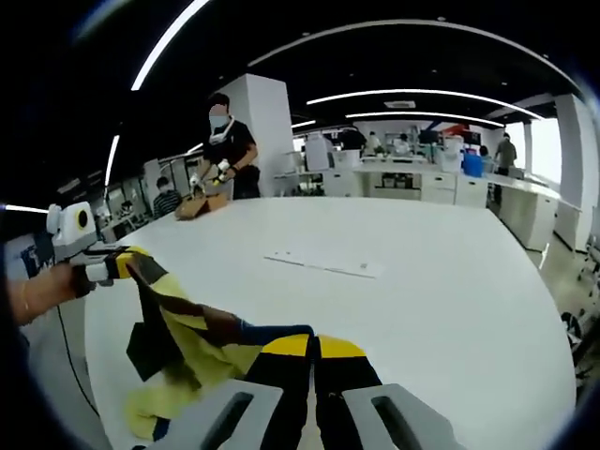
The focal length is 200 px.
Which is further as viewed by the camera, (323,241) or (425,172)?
(425,172)

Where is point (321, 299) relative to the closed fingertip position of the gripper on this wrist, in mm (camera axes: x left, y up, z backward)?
(-11, -47, -219)

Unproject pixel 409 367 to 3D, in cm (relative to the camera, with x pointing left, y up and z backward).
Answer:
(-12.9, -16.0, -19.5)

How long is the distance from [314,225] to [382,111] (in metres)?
5.98

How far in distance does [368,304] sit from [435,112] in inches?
253.46

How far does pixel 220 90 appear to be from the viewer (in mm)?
2387

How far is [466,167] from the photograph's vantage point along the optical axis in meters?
1.60

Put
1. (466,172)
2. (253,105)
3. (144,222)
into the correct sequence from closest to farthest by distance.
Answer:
(466,172)
(253,105)
(144,222)

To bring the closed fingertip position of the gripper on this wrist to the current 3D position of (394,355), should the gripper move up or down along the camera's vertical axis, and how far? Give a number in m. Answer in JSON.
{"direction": "down", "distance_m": 0.096}

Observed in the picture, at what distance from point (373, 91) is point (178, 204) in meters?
4.95

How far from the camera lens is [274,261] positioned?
49.5 cm

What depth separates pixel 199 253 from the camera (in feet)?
1.99

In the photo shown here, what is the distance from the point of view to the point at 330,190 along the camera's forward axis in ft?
7.84

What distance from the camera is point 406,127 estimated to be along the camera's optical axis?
182.88 inches

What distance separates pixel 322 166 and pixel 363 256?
213.1 centimetres

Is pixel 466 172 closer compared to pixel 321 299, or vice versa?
pixel 321 299

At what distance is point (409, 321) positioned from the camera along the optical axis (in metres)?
0.26

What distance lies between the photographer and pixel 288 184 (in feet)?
9.88

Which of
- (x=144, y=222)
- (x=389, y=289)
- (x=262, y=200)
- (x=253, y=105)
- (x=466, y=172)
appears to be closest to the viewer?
(x=389, y=289)

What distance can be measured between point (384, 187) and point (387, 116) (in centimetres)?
275.9

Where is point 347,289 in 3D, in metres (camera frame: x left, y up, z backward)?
(-0.072, -0.088, -0.361)

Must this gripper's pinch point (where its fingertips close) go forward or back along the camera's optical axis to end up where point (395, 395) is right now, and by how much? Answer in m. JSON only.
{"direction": "back", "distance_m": 0.081}

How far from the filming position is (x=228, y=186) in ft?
4.66

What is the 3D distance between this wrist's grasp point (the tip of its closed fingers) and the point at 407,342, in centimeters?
18.4

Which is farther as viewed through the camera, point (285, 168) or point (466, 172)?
point (285, 168)

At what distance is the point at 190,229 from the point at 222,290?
2.153 ft

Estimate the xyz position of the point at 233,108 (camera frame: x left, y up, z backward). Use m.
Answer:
(1.179, 2.110, -2.447)
